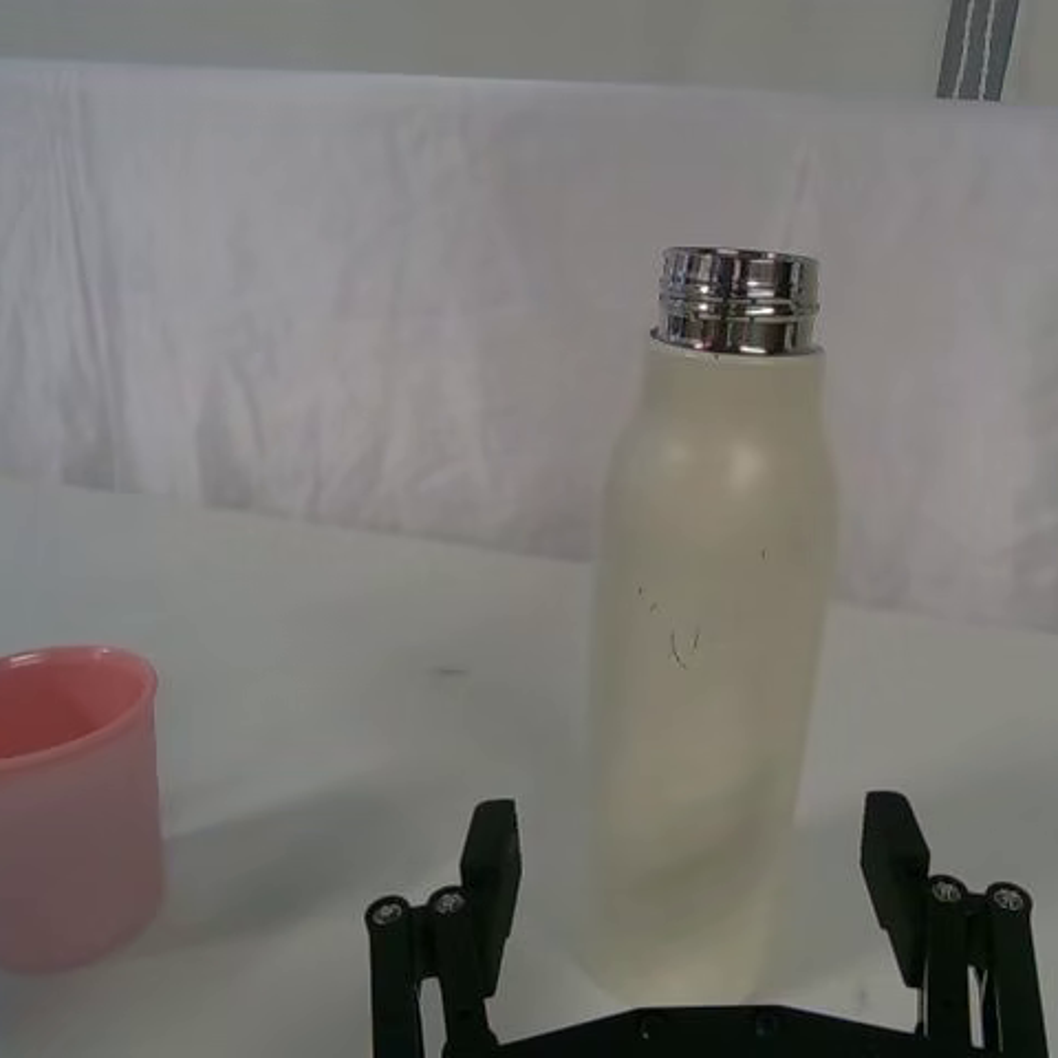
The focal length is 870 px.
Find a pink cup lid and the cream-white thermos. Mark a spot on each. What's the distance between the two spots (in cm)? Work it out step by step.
Pink cup lid: pixel (42, 799), depth ≈ 24.6 cm
Cream-white thermos: pixel (706, 660), depth ≈ 21.8 cm
Gap in the image plane ≈ 19.3 cm
Depth gap = 24.6 - 21.8 = 2.8 cm
Total distance = √(gap in the image plane² + depth gap²) = √(19.3² + 2.8²) = 19.5 cm
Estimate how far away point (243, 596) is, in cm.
53.2
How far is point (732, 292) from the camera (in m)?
0.207
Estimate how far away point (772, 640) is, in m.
0.219
